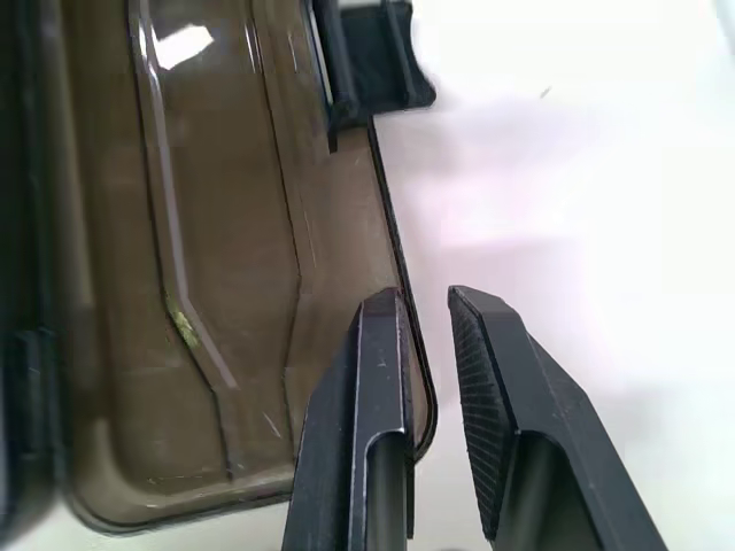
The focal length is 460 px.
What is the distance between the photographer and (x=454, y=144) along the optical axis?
143mm

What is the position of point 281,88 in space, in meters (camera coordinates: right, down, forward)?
(-0.021, -0.049, 0.118)

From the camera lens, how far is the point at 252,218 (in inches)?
4.34

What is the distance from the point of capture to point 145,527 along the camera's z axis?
0.314 feet

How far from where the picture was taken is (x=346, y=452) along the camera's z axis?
0.195 feet

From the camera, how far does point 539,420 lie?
0.199ft

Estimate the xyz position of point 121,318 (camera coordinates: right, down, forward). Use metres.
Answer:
(-0.055, 0.010, 0.103)

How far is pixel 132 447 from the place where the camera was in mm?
98

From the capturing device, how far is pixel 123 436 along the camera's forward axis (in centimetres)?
9.8

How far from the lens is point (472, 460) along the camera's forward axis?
0.245 feet

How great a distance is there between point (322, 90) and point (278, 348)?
6.7 cm

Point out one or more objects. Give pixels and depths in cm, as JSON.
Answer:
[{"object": "lid", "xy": [208, 288], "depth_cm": 10.6}, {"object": "tray", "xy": [17, 380], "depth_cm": 9.2}]

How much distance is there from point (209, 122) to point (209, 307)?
47mm

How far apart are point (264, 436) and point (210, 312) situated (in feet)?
0.101

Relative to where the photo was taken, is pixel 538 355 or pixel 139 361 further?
pixel 139 361

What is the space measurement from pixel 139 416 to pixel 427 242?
87 mm
